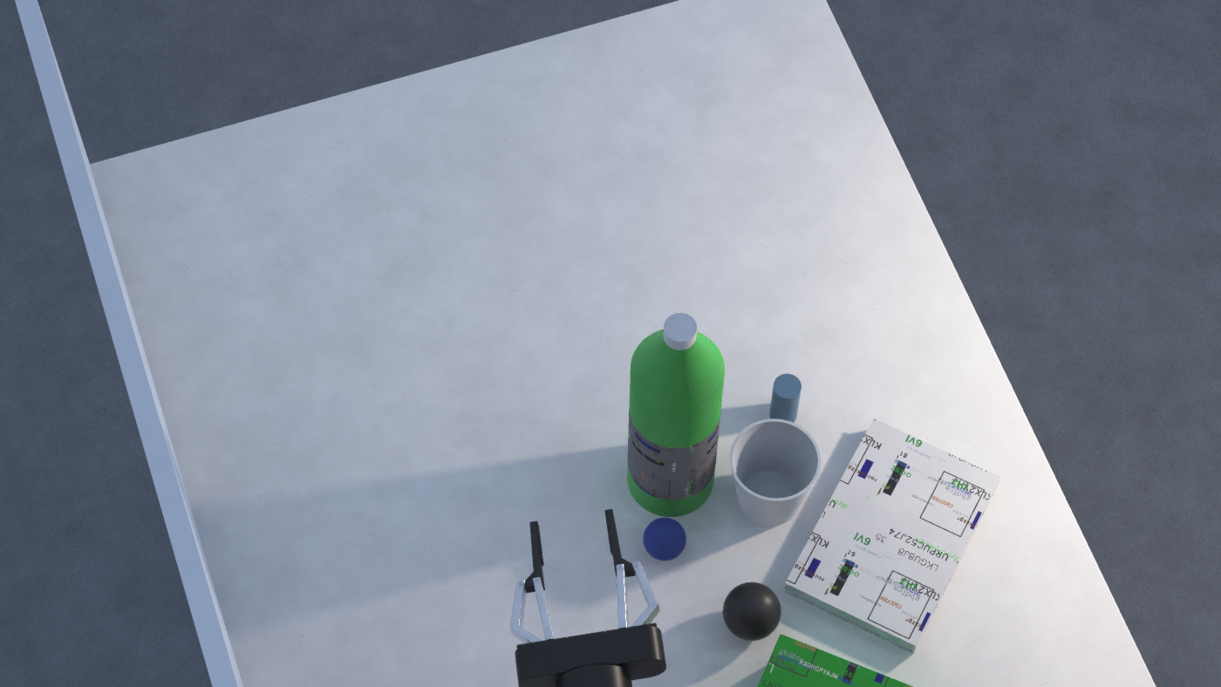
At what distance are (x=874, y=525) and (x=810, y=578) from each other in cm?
8.7

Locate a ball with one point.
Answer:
(752, 611)

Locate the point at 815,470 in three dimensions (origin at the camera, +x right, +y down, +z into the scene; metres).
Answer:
(0.201, 0.124, 2.441)

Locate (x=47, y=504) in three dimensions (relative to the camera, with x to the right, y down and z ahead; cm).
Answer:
(-76.9, 22.0, 341.3)

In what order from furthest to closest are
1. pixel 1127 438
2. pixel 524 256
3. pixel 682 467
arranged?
1. pixel 1127 438
2. pixel 524 256
3. pixel 682 467

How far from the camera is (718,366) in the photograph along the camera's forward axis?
2.310m

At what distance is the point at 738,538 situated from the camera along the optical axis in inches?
98.21

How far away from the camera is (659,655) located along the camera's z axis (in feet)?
7.237

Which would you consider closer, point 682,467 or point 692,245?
point 682,467

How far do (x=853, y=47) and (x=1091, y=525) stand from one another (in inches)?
33.30

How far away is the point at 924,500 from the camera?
2494 mm

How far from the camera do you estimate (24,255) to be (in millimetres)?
3604

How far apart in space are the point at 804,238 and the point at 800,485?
0.986 ft

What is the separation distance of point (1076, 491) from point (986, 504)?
3.210 feet

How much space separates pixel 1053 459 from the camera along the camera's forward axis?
3458 millimetres

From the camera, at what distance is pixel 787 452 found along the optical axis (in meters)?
2.494

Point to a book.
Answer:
(892,535)

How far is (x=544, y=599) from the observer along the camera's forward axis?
225.0 centimetres

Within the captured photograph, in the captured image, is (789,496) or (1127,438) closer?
(789,496)
